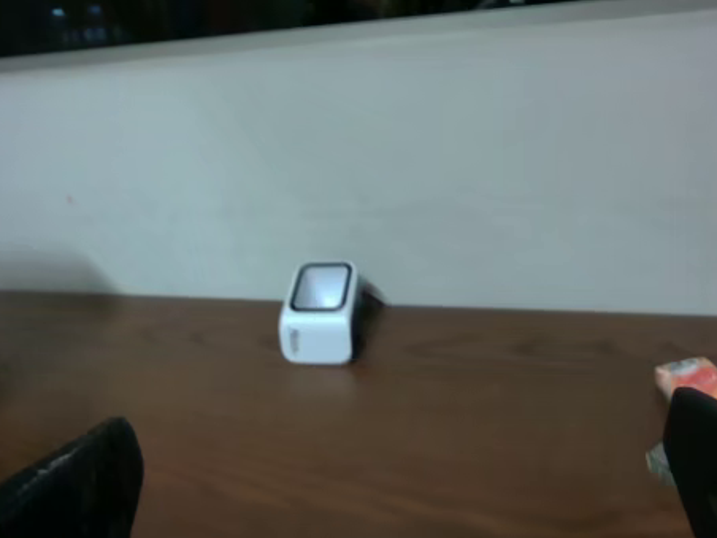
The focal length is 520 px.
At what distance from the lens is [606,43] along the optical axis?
0.54 meters

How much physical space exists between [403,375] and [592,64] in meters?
0.41

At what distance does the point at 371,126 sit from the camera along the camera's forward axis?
64.9 cm

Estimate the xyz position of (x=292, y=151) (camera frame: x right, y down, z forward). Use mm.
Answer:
(-87, -158, 693)

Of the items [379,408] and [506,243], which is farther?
[506,243]

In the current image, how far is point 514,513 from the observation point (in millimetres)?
423

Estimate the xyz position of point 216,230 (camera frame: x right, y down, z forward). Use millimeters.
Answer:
(-210, -57, 781)

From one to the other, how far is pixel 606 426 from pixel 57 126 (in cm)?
82.9

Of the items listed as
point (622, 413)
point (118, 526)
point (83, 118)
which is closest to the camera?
point (118, 526)

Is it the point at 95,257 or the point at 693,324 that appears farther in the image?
the point at 95,257

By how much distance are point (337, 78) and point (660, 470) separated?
54.3cm

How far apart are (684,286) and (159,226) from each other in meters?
0.75

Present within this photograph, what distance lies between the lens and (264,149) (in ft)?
2.31

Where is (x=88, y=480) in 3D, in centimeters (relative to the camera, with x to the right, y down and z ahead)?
(-4.1, 3.2, 8.0)

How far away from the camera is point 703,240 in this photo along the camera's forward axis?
0.60 metres

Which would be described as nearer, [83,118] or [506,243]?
[506,243]

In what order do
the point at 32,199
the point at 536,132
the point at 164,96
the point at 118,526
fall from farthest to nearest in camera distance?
the point at 32,199
the point at 164,96
the point at 536,132
the point at 118,526

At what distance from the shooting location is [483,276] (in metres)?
0.70

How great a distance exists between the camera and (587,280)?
661 mm

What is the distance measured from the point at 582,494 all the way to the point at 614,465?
1.88 inches

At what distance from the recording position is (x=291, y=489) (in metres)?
0.47

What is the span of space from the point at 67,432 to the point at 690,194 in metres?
0.76

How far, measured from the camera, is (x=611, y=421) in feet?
1.64
